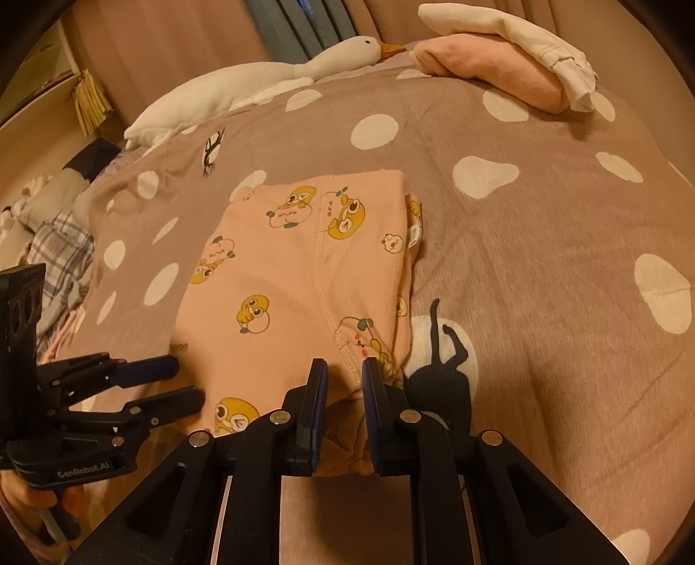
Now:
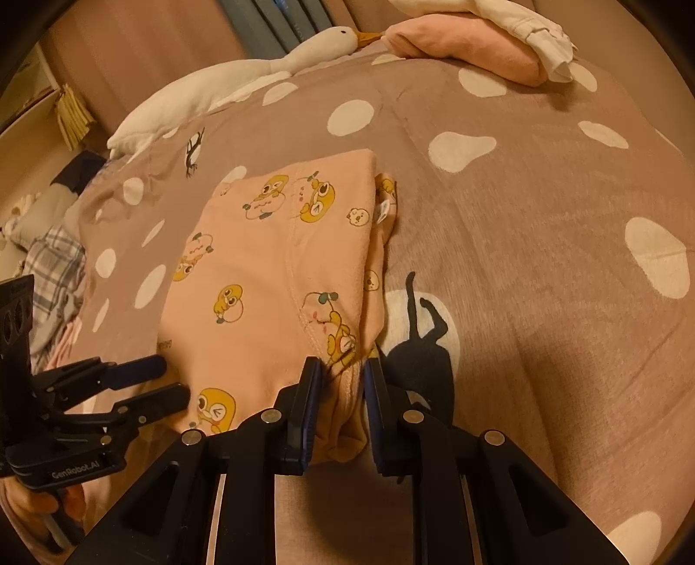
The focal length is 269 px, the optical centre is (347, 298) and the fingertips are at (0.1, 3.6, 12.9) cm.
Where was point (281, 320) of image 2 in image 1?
[308, 338]
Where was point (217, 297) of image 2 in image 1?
[241, 306]
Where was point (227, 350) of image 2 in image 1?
[250, 362]
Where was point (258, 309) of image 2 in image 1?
[286, 323]
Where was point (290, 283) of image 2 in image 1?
[321, 302]
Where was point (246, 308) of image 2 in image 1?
[273, 321]
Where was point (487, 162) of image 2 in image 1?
[510, 191]
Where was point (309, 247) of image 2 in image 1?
[338, 266]
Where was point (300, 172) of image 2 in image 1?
[328, 186]
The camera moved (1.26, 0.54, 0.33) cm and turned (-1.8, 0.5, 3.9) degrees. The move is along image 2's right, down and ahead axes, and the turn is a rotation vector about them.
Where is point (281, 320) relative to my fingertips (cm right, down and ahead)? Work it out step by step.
Match in image 1: (308, 338)
Lens distortion: small
Without the rotation = (308, 338) rotated by (1.8, -0.5, -3.9) degrees = (308, 332)
Disparity in x = 308 − 281 = 27 px
Pixels from centre = 308 − 347 = -39 px
Depth = (focal length × move right − pixels from centre × move ahead) / disparity = (269 × 1.26 − (-39) × 0.33) / 27 = (338.94 − (-12.87)) / 27 = 351.81 / 27 = 13.0 cm
Right of the camera = (x − centre x) × depth / focal length = (281 − 347) × 13.0 / 269 = -3.2 cm
Down from the camera = (y − centre y) × depth / focal length = (320 − 298) × 13.0 / 269 = 1.1 cm
From the fingertips = (right, down, depth) − fingertips = (-3.2, 1.1, 13.0) − (0.1, 3.6, 12.9) = (-3.3, -2.5, 0.1) cm
Would closing now pinch that exact spot? no
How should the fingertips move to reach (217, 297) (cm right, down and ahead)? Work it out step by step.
Match in image 1: (241, 306)
Lens distortion: too large to triangulate
Depth by eye ≈ 15.4 cm
Right of the camera ≈ -8.1 cm
Down from the camera ≈ -0.1 cm
From the fingertips = (right, down, depth) − fingertips = (-8.1, -0.1, 15.4) − (0.1, 3.6, 12.9) = (-8.2, -3.7, 2.5) cm
Would closing now pinch that exact spot? no
